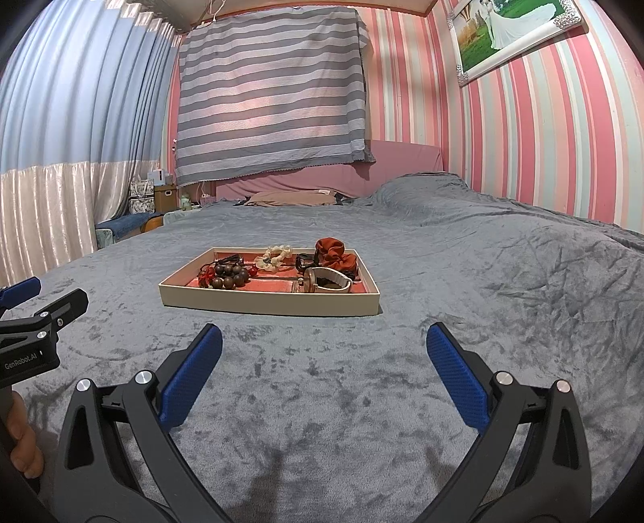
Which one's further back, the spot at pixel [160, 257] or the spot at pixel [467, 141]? The spot at pixel [467, 141]
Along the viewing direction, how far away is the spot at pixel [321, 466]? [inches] 5.1 inches
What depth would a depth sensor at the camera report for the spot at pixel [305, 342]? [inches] 11.0 inches
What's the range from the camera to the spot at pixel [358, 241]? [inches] 29.7 inches
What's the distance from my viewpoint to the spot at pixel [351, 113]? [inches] 69.4 inches
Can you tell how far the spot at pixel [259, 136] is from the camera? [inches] 73.8 inches
